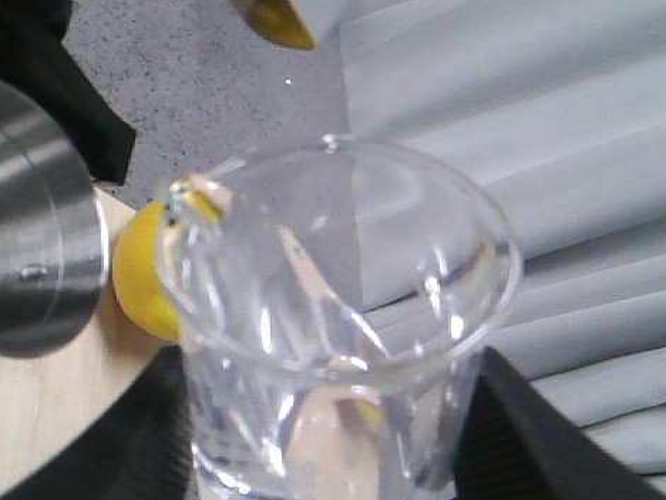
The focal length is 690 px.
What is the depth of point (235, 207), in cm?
17.7
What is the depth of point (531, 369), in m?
0.606
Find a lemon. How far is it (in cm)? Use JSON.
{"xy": [144, 301], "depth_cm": 31.2}
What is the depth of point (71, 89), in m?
0.181
